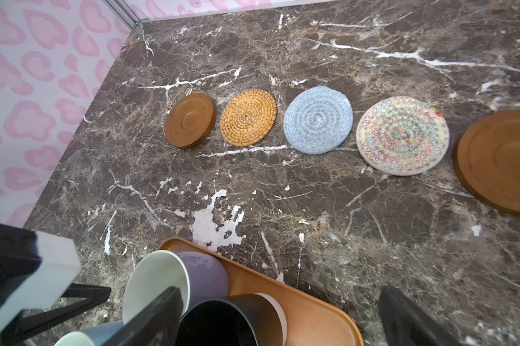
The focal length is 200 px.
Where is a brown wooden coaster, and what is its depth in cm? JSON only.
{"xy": [513, 150], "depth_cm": 22.0}
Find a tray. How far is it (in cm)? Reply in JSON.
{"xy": [324, 339], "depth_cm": 22.7}
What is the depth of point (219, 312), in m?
0.215
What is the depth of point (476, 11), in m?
0.288
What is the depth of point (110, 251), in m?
0.367
